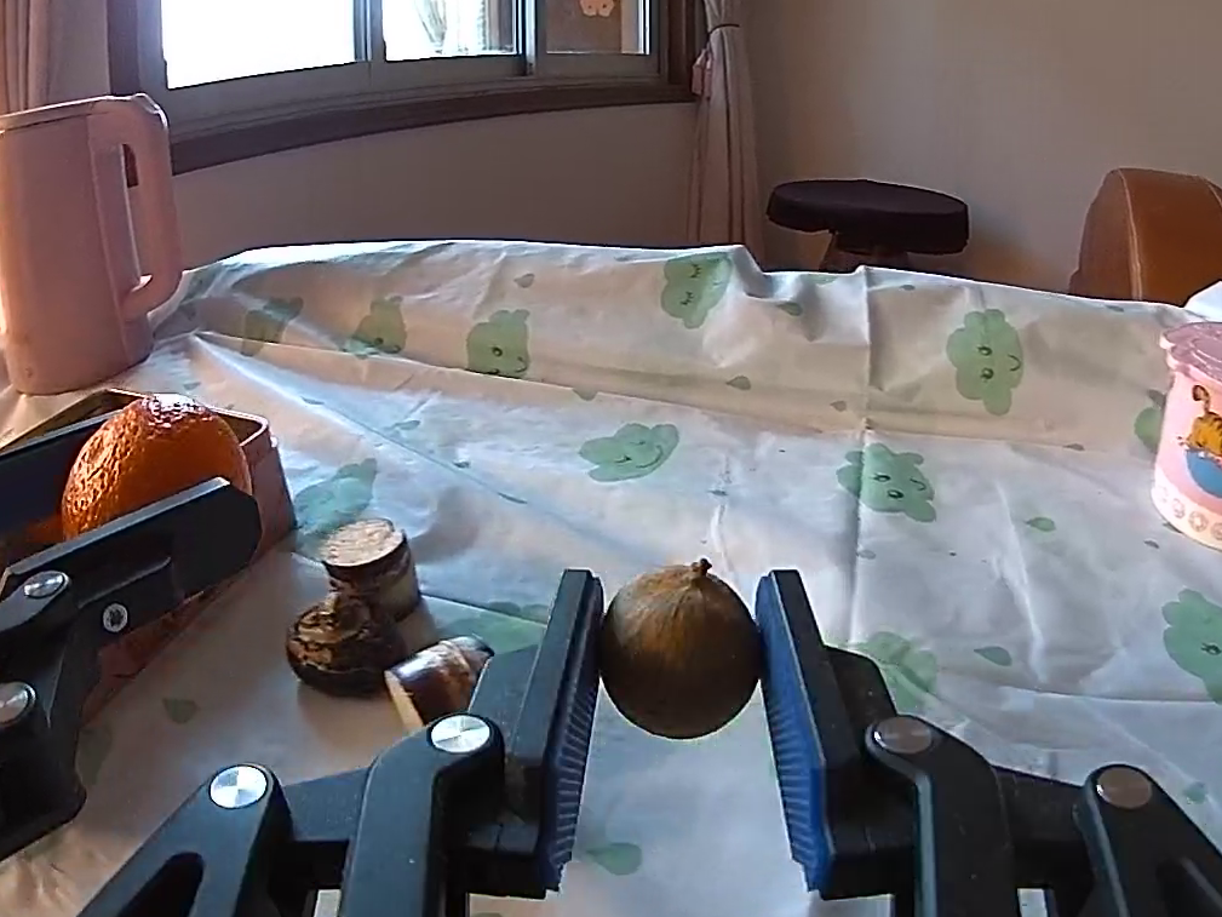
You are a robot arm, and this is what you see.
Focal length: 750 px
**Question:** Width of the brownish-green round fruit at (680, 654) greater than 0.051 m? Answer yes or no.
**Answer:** No

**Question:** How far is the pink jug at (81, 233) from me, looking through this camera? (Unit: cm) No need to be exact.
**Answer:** About 41 cm from the camera.

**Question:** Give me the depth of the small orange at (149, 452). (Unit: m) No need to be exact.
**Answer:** I'd estimate 0.12 m.

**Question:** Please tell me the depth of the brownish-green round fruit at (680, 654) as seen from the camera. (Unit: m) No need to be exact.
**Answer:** About 0.10 m.

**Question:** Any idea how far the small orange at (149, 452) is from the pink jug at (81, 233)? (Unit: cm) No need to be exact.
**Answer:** The distance is about 46 cm.

